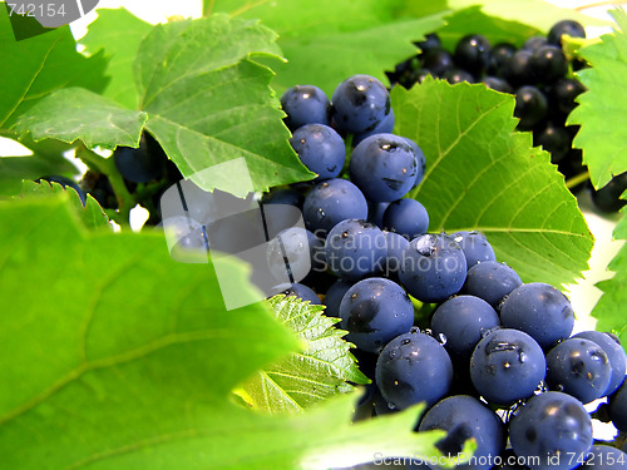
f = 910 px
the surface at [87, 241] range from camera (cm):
13
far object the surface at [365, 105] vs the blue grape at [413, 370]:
surface at [365, 105]
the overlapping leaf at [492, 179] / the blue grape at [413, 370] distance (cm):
7
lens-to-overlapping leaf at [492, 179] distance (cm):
22
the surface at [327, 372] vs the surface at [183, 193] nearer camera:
surface at [327, 372]
